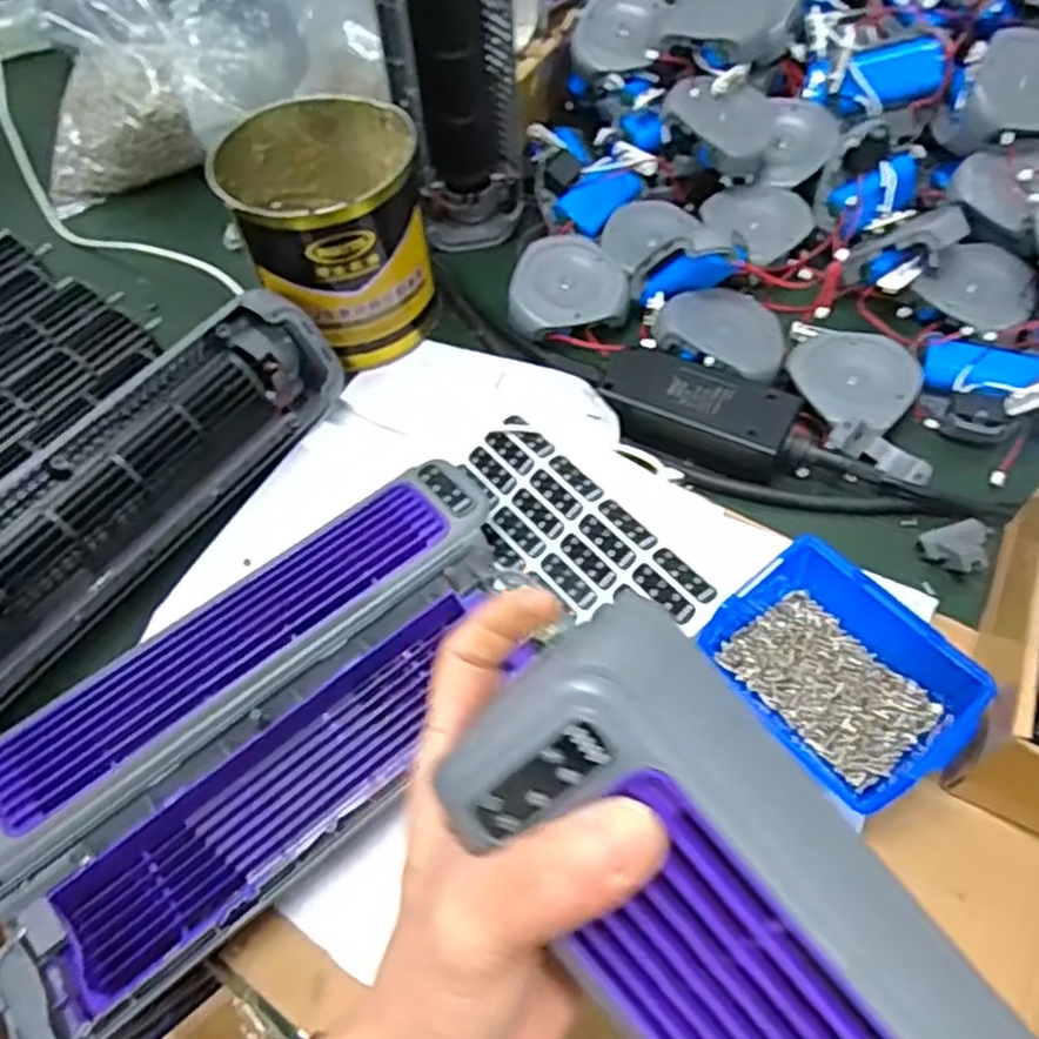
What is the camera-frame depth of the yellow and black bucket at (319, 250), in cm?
53.6
